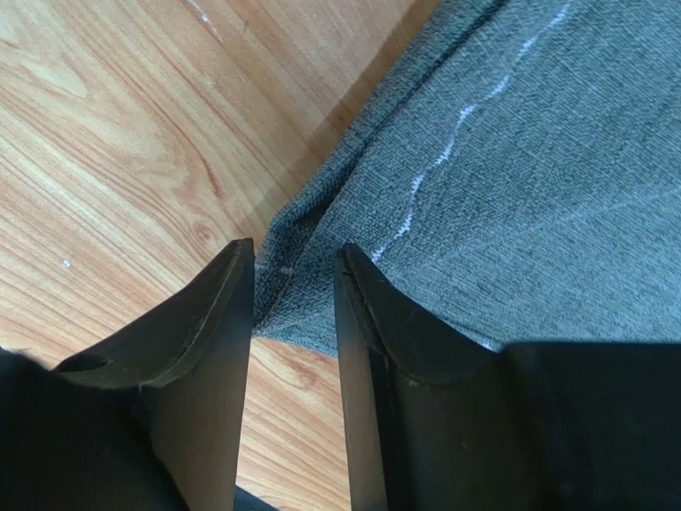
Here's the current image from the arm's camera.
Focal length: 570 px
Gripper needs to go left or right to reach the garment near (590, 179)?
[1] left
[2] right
2

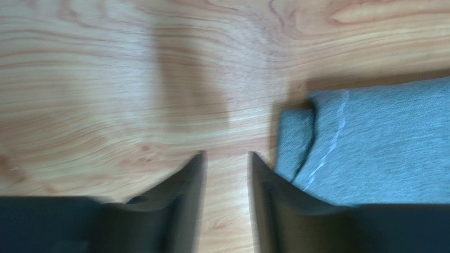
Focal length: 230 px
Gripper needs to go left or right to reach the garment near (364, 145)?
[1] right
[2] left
1

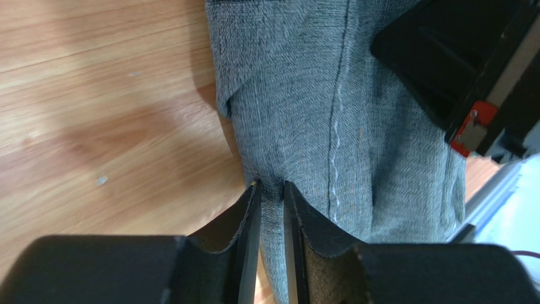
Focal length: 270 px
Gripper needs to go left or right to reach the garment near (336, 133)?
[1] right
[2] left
1

